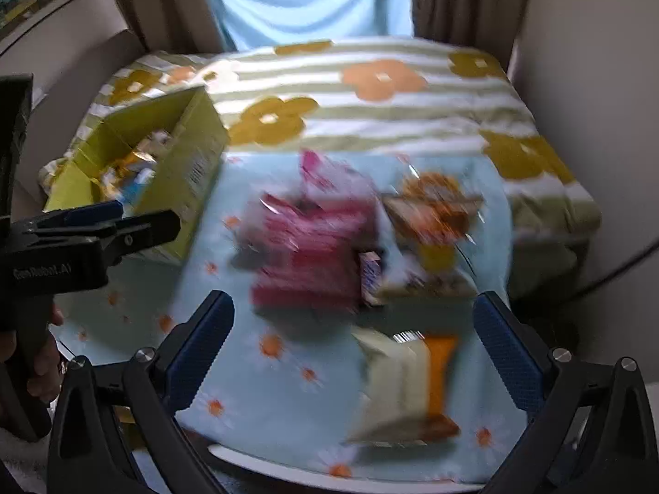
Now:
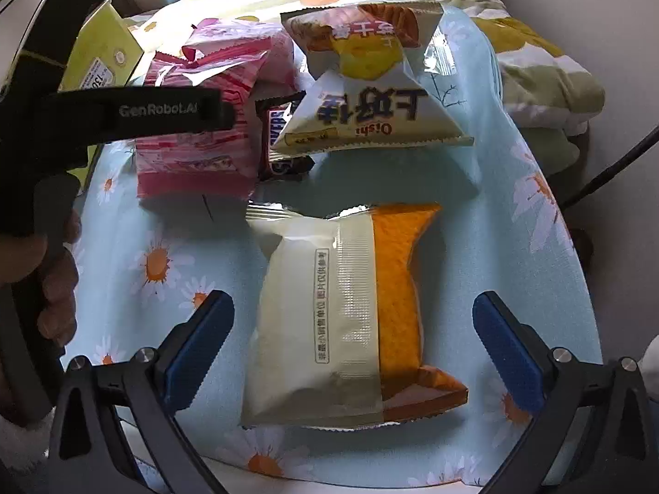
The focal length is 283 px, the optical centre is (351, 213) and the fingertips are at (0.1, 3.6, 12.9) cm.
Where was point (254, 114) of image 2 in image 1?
[351, 257]
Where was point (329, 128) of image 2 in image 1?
[408, 292]
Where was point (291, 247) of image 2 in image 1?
[388, 359]
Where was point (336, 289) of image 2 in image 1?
[410, 380]
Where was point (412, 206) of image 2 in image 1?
[443, 336]
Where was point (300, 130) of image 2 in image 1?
[393, 291]
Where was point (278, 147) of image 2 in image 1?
[376, 294]
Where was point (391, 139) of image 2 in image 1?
[440, 299]
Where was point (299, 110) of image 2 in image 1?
[393, 278]
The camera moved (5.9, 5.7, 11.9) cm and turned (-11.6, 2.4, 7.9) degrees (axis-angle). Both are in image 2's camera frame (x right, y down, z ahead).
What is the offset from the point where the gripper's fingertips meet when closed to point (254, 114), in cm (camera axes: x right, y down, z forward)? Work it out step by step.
In image 1: (351, 257)
Lens distortion: too large to triangulate
Depth by eye ≈ 18.1 cm
Right of the camera ≈ -6.8 cm
Down from the camera ≈ -6.9 cm
Offset = (right, down, depth) − fingertips = (-6.8, -6.9, 18.1) − (0.1, 3.6, 12.9) = (-6.9, -10.5, 5.2) cm
Is that point where the fingertips would close? no
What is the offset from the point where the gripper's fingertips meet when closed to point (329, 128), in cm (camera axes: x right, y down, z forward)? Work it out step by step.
In image 1: (408, 292)
Lens distortion: too large to triangulate
Depth by eye ≈ 14.1 cm
Right of the camera ≈ -1.1 cm
Down from the camera ≈ -4.4 cm
Offset = (right, down, depth) − fingertips = (-1.1, -4.4, 14.1) − (0.1, 3.6, 12.9) = (-1.2, -8.0, 1.2) cm
Is that point where the fingertips would close? no
